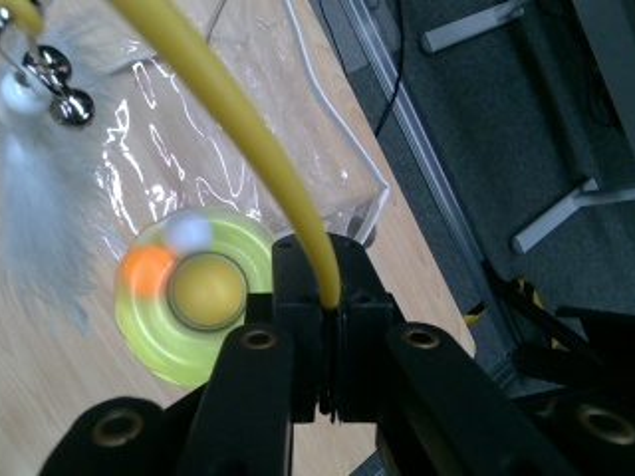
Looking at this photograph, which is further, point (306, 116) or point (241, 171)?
point (306, 116)

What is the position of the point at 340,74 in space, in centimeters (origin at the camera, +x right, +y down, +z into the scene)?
(2.8, -21.0, 55.7)

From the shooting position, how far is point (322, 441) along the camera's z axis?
0.520 m

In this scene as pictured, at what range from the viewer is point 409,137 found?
4.867ft

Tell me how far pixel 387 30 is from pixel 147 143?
1.232 meters

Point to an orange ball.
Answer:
(147, 270)

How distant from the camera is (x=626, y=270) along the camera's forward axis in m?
1.917

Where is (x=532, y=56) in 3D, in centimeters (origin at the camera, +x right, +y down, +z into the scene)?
(82.5, -70.2, 173.5)

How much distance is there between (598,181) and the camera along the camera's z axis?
1865mm

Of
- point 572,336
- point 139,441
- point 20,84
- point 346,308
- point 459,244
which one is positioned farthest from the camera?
point 459,244

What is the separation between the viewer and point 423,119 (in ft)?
4.899

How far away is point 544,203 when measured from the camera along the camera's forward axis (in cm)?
172.2

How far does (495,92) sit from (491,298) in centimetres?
75.2

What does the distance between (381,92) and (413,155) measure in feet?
0.786

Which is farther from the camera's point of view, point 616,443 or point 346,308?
point 346,308

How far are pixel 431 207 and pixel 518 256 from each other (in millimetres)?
402

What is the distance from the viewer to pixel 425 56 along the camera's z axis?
1507 millimetres

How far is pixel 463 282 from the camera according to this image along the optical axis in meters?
1.580
